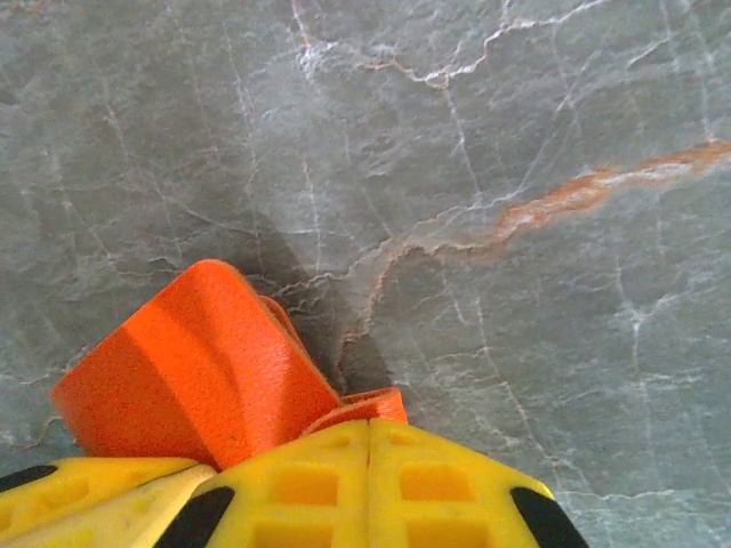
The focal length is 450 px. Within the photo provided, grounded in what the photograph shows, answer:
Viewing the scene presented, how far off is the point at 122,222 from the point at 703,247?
0.402 ft

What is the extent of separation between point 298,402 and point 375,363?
18 mm

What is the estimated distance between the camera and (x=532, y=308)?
0.086 meters

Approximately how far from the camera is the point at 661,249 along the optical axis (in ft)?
0.255

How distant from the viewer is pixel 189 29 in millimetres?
93

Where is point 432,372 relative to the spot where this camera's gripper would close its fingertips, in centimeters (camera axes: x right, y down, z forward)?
(1.3, -1.3, 0.2)

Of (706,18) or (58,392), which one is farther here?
(58,392)

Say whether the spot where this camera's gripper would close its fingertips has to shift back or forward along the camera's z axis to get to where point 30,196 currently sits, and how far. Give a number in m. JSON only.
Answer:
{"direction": "forward", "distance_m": 0.022}

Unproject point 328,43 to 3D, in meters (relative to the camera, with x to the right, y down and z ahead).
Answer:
(-0.008, -0.044, 0.086)

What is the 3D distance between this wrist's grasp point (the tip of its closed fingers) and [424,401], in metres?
0.014

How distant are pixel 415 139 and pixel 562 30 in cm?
3.0

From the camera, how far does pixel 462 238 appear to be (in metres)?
0.087

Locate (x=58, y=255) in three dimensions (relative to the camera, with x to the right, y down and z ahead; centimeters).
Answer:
(-8.2, -0.4, 11.7)

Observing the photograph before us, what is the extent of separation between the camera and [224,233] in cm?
10.1

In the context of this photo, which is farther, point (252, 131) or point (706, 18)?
point (252, 131)

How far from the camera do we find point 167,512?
0.082 meters

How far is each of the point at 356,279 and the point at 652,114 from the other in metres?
0.061

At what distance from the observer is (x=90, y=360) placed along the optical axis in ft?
0.333

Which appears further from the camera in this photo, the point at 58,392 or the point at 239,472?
the point at 58,392

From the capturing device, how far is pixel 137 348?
97 millimetres

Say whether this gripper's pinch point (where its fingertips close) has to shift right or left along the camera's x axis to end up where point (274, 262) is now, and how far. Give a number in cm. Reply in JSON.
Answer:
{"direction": "left", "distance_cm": 2.2}

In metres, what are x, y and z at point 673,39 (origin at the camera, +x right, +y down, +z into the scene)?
(0.048, -0.037, 0.071)

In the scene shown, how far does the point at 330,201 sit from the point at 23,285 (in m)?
0.095

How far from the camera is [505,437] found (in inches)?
3.69
